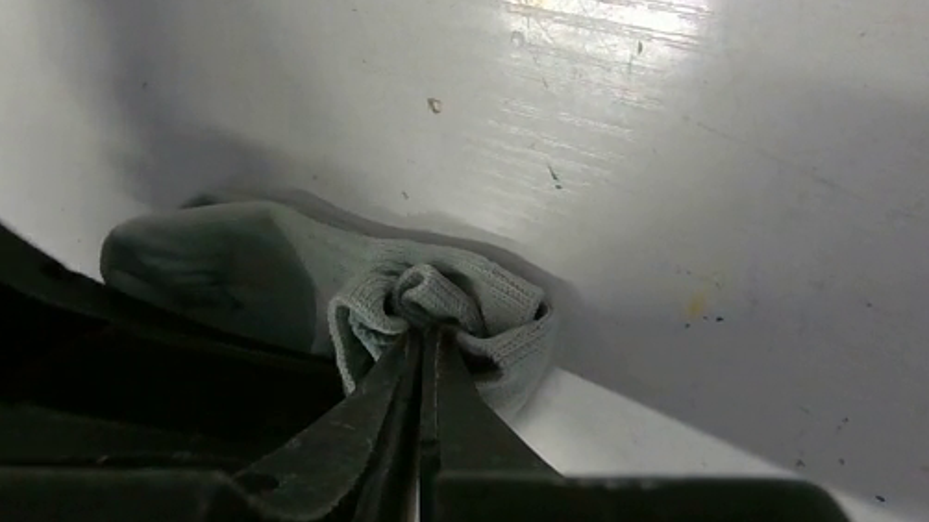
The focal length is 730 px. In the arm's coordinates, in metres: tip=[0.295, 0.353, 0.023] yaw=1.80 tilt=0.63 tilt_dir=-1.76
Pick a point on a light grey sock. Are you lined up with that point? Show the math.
Light grey sock: pixel (258, 271)
Spot straight below the gripper: (459, 316)
Offset right in the image ≈ -0.052 m
Offset up in the image ≈ -0.003 m
Image right, in the arm's axes = (cos(yaw), sin(yaw)) = (cos(1.80), sin(1.80)) = (-0.227, 0.974)
Image up, in the arm's axes = (-sin(yaw), cos(yaw)) = (-0.974, -0.227)
Move = offset right × image right + offset up × image up = -0.052 × (-0.227, 0.974) + (-0.003) × (-0.974, -0.227) = (0.015, -0.050) m
Target = tip + move = (0.295, 0.353) + (0.015, -0.050) = (0.310, 0.303) m
Length of the move = √(0.015² + (-0.050)²) = 0.052 m
Lined up (within 0.02 m)? 0.052 ≥ 0.02, so no
